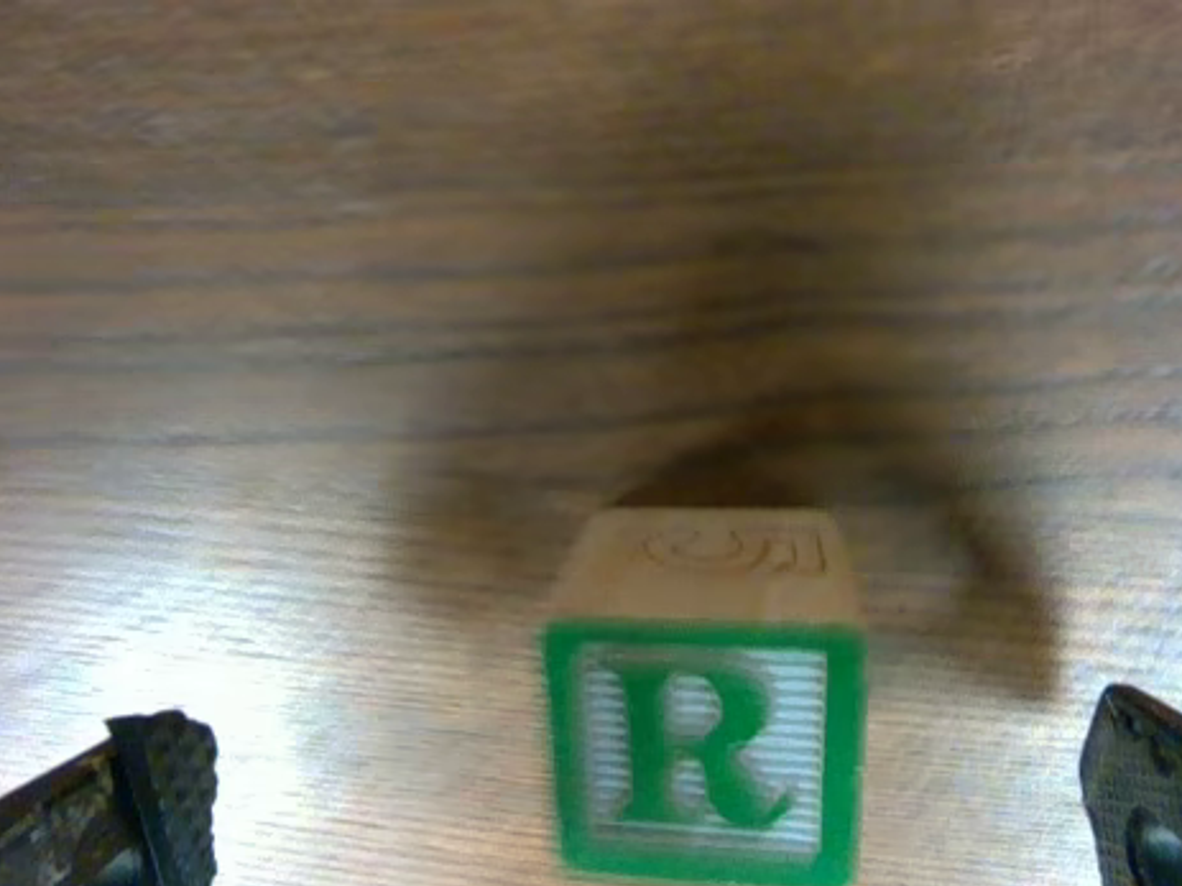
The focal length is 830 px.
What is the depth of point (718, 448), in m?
0.104
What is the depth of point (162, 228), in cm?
10.8
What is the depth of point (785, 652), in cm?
7.6
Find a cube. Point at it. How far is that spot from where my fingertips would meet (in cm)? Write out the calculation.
Where the fingertips would meet: pixel (617, 754), depth: about 9.5 cm
Cube: pixel (705, 642), depth: about 7.6 cm
Ahead = object depth - fingertip depth = 7.6 - 9.5 = -1.9 cm
Right of the fingertips: about 0.8 cm
Down from the fingertips: about -1.7 cm
Distance = sqrt(ahead^2 + right^2 + down^2) = sqrt((-1.9)^2 + 0.8^2 + (-1.7)^2) = 2.7 cm
